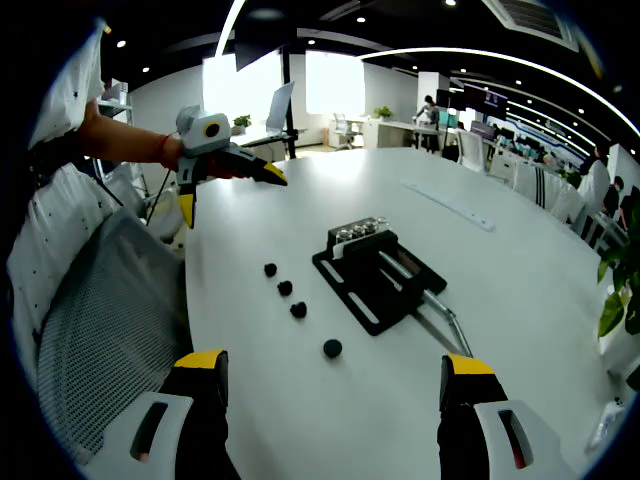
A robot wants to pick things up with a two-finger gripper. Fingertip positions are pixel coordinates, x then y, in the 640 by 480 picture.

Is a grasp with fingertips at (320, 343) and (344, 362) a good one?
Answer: Yes

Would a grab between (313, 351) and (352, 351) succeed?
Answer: Yes

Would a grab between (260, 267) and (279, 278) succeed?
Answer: Yes

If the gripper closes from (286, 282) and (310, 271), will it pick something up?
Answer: No

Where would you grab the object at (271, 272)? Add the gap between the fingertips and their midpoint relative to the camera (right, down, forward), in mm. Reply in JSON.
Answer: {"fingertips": [[254, 273], [288, 269]], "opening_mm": 49, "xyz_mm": [-82, 22, 290]}

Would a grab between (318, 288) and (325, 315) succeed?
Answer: No

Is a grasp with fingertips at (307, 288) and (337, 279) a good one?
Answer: No

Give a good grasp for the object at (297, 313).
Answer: [[281, 315], [316, 308]]

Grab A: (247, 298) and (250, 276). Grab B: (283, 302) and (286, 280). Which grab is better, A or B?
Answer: B

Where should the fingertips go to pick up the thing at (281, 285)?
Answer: [[264, 290], [306, 290]]

